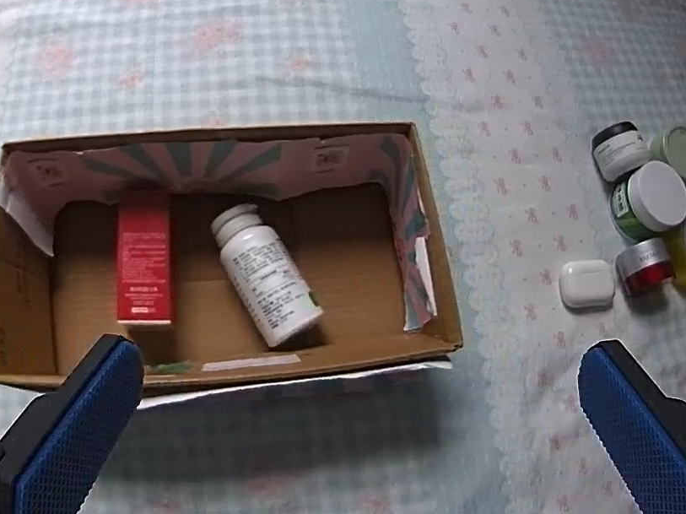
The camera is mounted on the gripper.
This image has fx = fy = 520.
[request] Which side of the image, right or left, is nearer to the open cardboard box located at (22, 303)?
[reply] Left
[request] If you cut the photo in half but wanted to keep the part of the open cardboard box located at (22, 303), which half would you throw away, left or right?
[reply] Right
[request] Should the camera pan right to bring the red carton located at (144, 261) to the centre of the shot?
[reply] No
